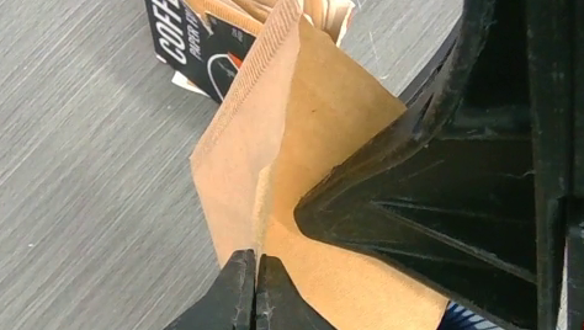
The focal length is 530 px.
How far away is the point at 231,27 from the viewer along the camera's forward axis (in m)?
0.327

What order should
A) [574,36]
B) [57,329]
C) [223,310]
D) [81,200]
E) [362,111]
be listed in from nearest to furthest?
[574,36], [223,310], [362,111], [57,329], [81,200]

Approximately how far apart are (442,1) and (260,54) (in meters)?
0.387

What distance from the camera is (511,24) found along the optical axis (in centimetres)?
8.6

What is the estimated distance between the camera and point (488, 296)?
0.137 m

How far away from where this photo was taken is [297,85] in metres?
0.142

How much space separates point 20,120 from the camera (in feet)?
1.401

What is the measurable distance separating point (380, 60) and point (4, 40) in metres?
0.321

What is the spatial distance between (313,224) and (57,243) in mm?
309

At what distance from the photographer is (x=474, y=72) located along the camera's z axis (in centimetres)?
9.2

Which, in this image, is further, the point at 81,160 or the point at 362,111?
the point at 81,160

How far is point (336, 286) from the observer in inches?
6.83

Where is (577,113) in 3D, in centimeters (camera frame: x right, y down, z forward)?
(4.3, -0.8, 8.3)

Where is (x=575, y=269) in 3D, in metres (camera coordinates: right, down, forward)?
(0.052, 0.019, 0.100)

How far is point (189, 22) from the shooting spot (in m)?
0.361

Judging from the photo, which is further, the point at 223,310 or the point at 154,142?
the point at 154,142

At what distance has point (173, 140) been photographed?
0.434 meters

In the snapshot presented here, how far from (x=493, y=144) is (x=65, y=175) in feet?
1.243

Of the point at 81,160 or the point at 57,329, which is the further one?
the point at 81,160

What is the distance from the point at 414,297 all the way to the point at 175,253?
27.0cm

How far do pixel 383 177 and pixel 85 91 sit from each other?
1.204 ft

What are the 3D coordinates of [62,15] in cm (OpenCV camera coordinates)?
(-19.8, -12.9, 45.5)

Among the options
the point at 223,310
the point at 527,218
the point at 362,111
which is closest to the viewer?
the point at 223,310
